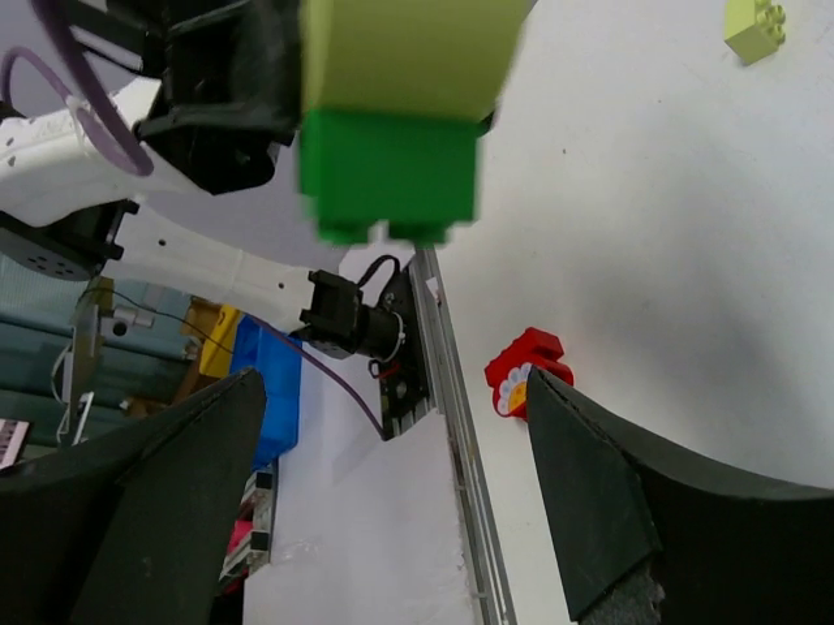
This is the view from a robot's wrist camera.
Query: Does the small pale yellow-green brick at pixel column 753, row 33 sit sideways between the red lego at pixel column 537, row 348 and the image's right edge?
Result: Yes
Query: Is the red lego at pixel column 537, row 348's pixel column index in the image lower than the small pale yellow-green brick at pixel column 753, row 33's?
Result: Yes
